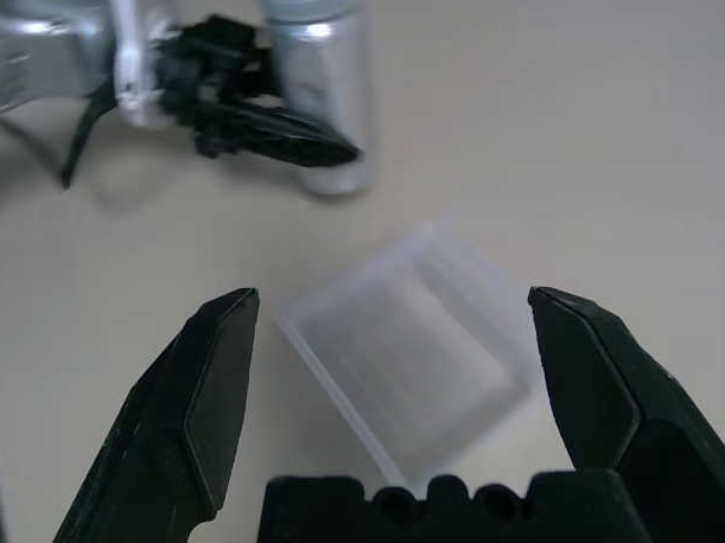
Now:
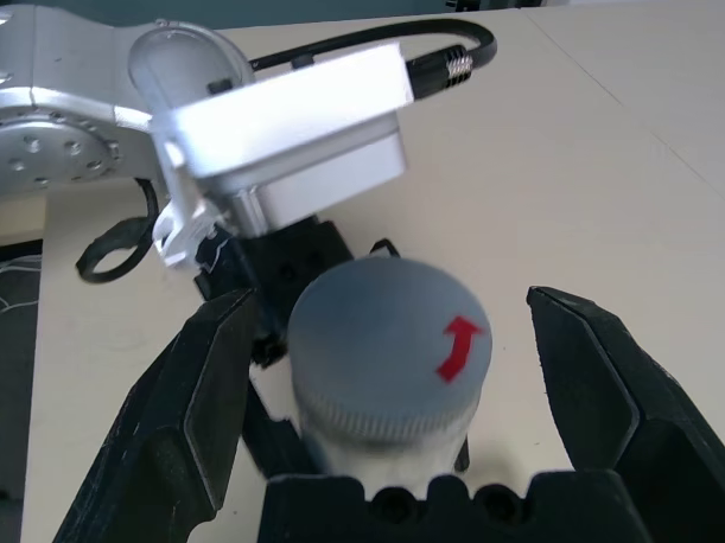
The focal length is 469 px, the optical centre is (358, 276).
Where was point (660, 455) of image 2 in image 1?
on the gripper
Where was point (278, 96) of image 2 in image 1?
out of view
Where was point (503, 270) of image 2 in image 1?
[377, 102]
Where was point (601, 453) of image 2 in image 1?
on the gripper
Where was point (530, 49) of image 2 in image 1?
out of view
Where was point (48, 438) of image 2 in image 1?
out of view
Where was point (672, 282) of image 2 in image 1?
[532, 72]
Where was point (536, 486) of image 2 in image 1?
on the gripper
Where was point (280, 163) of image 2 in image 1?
out of view
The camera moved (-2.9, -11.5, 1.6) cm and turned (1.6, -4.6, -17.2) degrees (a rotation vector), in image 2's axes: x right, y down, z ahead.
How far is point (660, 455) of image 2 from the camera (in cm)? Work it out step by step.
In image 1: it moves with the camera, so can't triangulate
Estimated depth: about 7.4 cm
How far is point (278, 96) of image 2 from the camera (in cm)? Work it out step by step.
In image 1: out of view, so can't triangulate
Estimated depth: about 10.6 cm
